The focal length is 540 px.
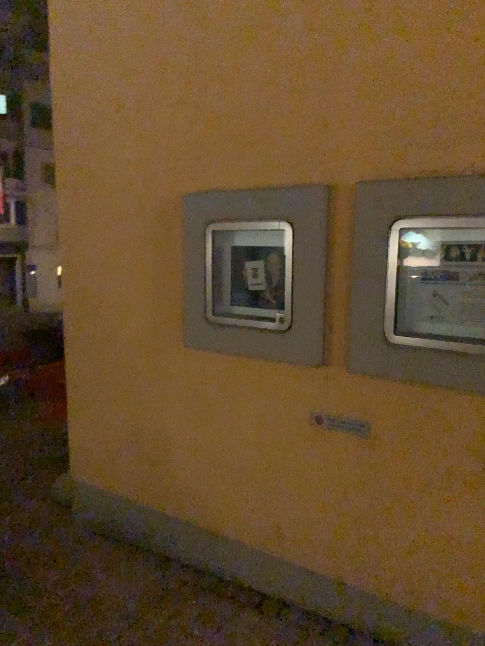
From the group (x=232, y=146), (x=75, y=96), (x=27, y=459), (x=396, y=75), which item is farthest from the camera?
(x=27, y=459)

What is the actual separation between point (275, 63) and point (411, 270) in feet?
3.18

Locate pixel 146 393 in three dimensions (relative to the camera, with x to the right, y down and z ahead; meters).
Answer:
(-0.48, 0.39, 2.73)

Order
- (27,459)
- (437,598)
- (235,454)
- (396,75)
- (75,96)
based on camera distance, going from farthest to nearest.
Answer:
(27,459)
(75,96)
(235,454)
(437,598)
(396,75)

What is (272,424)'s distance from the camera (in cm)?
232

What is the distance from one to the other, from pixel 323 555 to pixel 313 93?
1841mm

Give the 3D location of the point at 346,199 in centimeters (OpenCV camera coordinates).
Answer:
(39, -43, 201)

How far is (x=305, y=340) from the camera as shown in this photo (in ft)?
6.98

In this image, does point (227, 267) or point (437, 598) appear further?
point (227, 267)

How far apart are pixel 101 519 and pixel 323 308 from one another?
73.6 inches

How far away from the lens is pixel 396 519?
6.68ft

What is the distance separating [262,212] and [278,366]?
2.08ft

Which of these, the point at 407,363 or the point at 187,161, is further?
the point at 187,161

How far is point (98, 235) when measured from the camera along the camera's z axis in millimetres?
2812

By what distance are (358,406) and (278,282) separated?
601 millimetres

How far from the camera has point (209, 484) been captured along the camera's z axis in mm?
2561

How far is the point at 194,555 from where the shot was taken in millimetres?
2670

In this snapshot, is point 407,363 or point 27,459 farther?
point 27,459

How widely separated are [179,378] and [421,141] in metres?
1.48

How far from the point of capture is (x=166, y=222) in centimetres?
252

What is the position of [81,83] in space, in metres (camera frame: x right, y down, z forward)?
(-0.82, -1.19, 2.77)

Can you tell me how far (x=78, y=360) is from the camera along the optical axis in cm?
301

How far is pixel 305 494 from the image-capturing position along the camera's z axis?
226 cm
